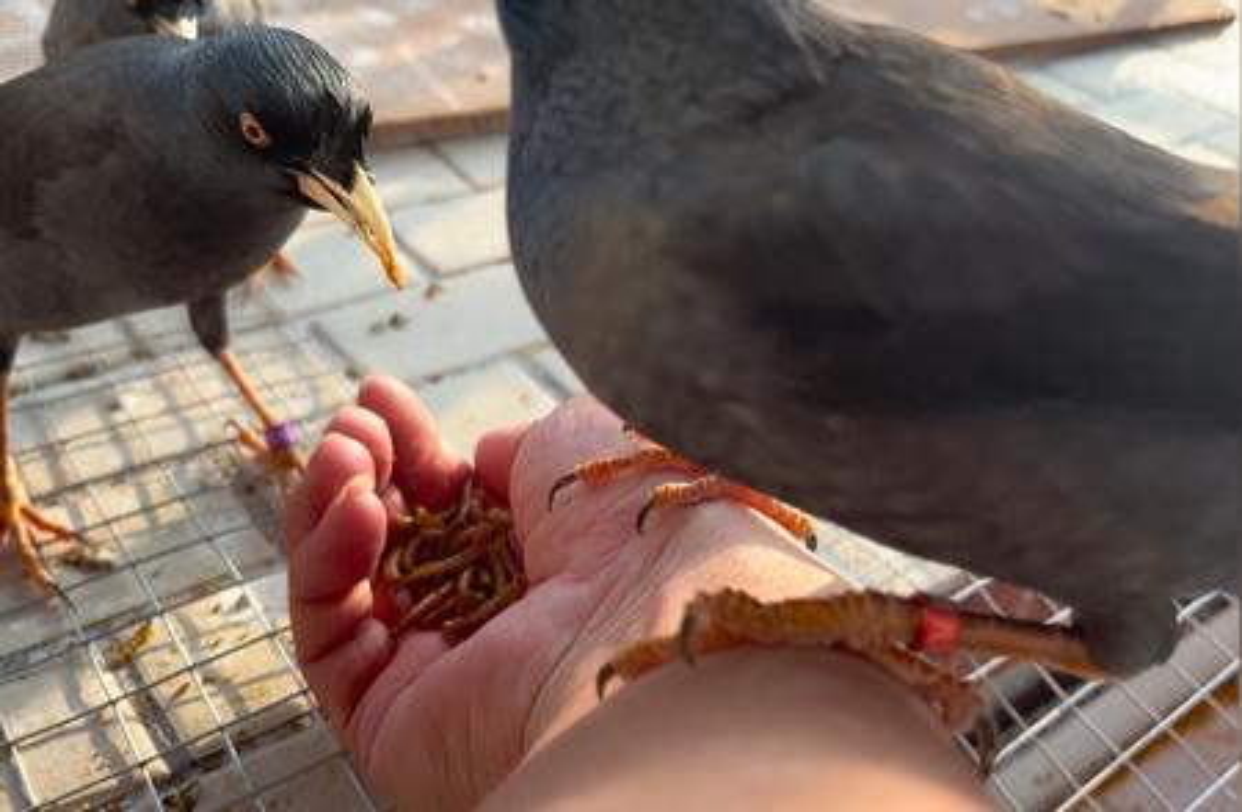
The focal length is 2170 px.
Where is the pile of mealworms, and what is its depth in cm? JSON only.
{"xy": [454, 567], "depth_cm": 37.3}
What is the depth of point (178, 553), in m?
0.393
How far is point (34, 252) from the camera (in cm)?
39.2
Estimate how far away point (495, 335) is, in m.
0.466
